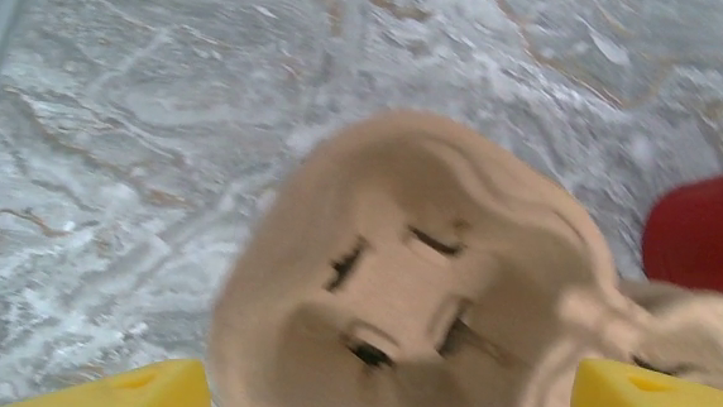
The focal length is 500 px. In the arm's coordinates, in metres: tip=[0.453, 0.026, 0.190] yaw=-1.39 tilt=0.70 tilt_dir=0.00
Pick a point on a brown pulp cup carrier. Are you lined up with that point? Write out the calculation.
Brown pulp cup carrier: pixel (415, 269)
Where the gripper would land if it went straight down: (356, 358)
Offset right in the picture ≈ 0.021 m
Offset up in the picture ≈ 0.030 m
Picture right, in the arm's axes = (cos(yaw), sin(yaw)) = (cos(-1.39), sin(-1.39)) = (0.180, -0.984)
Picture up, in the arm's axes = (-sin(yaw), cos(yaw)) = (0.984, 0.180)
Move = offset right × picture right + offset up × picture up = 0.021 × (0.180, -0.984) + 0.030 × (0.984, 0.180) = (0.033, -0.015) m
New position = tip + move = (0.453, 0.026) + (0.033, -0.015) = (0.486, 0.011) m
Length of the move = √(0.033² + (-0.015)²) = 0.036 m
Lined up (within 0.02 m)? 0.036 ≥ 0.02, so no
